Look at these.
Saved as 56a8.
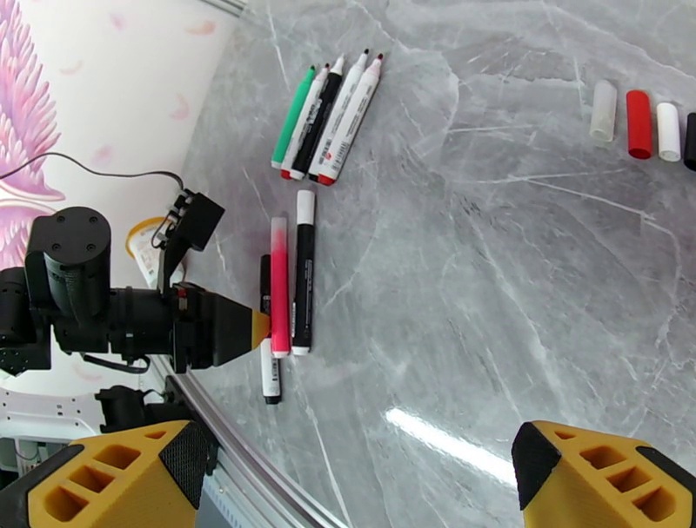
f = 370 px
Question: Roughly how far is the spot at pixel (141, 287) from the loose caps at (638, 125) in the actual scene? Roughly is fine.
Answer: 818 mm.

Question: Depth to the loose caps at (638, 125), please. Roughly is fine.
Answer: 141 mm.

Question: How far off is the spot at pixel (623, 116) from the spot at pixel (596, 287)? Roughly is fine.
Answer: 105 mm.

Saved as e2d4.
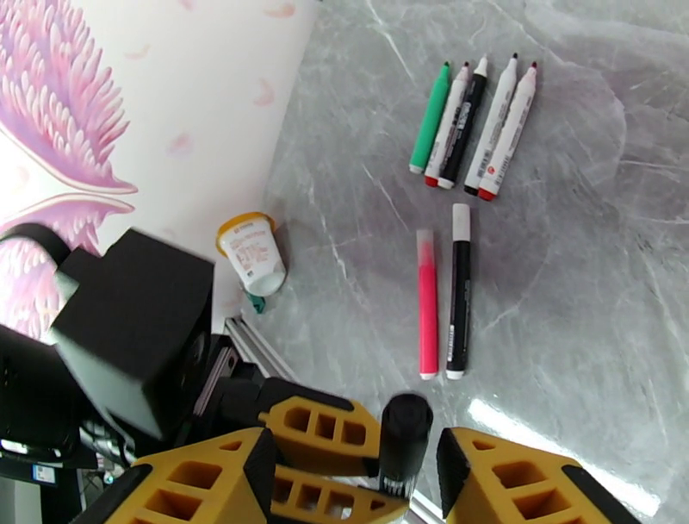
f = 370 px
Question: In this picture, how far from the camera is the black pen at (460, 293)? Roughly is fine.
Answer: 285 mm.

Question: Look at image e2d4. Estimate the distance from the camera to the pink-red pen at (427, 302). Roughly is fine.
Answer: 312 mm.

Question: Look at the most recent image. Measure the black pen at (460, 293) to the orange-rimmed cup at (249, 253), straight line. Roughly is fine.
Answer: 329 mm.

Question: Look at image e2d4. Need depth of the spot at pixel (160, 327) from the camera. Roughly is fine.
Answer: 72 mm.

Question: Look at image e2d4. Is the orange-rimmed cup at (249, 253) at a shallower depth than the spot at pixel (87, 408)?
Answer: No.

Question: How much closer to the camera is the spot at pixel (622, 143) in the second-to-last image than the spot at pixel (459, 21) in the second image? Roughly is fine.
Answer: 155 mm.

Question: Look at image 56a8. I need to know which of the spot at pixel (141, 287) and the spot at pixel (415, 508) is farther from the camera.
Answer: The spot at pixel (141, 287).

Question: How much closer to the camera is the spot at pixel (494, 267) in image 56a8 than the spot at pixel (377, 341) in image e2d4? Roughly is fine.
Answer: 161 mm.

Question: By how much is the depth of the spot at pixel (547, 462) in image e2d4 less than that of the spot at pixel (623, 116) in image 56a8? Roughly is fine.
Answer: 94 mm.

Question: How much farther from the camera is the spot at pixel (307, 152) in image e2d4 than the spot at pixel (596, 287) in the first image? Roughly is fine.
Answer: 365 mm.

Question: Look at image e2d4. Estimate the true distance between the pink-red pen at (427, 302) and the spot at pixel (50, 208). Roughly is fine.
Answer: 644 mm.

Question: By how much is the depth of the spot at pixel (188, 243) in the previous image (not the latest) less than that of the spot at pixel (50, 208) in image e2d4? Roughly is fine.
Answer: 176 mm.

